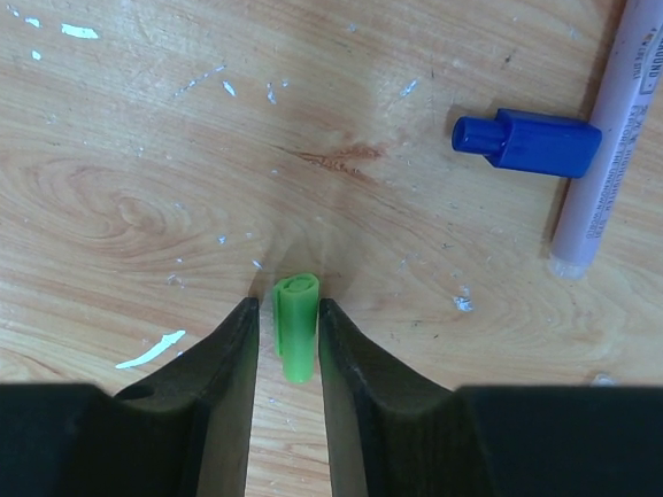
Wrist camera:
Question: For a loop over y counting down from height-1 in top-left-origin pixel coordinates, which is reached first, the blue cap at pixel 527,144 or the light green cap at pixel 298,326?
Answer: the light green cap

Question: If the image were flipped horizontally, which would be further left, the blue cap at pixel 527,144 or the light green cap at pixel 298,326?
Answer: the blue cap

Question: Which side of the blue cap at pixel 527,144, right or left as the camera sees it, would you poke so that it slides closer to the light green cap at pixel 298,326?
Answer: right

